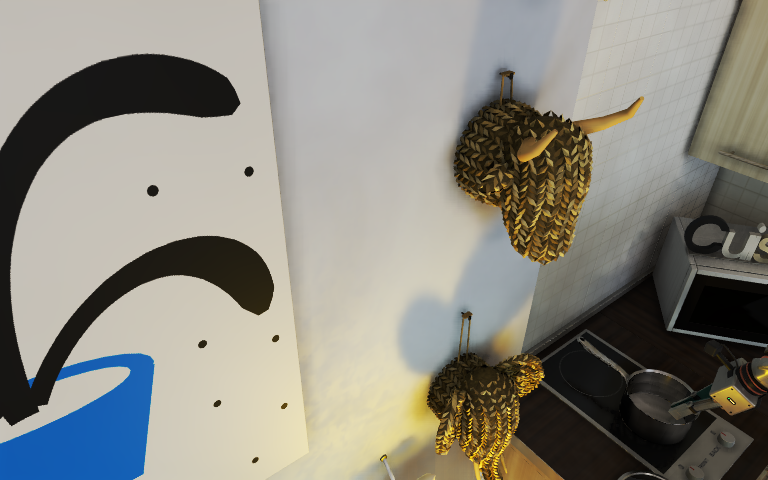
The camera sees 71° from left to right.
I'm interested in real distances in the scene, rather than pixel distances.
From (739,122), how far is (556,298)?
2.313 feet

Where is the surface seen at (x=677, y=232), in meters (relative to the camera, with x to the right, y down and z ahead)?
(0.947, -0.024, 1.745)

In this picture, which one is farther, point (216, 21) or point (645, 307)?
point (645, 307)

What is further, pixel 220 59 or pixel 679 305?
pixel 679 305

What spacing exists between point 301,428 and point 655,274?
154.2 cm

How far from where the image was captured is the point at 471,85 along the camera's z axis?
0.745 meters

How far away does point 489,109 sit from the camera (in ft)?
2.529

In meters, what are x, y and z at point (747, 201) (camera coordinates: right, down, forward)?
(1.273, -0.135, 1.894)

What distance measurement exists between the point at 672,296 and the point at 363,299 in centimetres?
129.2

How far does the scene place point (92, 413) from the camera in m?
0.579

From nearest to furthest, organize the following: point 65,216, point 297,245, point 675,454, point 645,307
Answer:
point 65,216, point 297,245, point 675,454, point 645,307

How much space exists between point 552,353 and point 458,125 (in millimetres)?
1085

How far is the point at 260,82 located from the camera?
523 millimetres

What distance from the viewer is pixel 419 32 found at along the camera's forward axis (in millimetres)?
647

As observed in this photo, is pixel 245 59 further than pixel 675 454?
No

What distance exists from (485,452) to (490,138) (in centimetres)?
62.3

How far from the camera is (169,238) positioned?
540mm

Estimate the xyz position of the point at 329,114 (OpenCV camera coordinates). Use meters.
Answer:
(-0.063, -0.144, 0.621)

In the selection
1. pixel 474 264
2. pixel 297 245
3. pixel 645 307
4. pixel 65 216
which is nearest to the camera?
pixel 65 216

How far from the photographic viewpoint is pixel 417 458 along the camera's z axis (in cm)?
118.1

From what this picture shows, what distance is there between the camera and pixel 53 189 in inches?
17.83

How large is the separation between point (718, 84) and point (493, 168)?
1188 mm

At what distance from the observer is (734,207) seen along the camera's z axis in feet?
6.350
